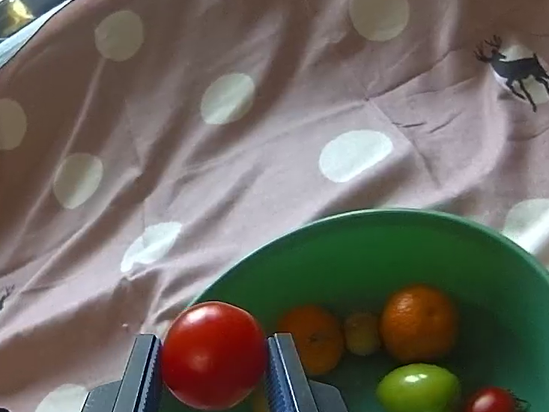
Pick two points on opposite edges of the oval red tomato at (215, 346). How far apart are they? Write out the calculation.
Actual size ≈ 2.8 cm
Edges: (203, 409), (225, 303)
Size in pixels = √((225 - 203)² + (409 - 303)²) = 108 px
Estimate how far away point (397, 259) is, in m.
0.240
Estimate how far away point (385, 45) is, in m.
0.436
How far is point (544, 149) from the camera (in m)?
0.307
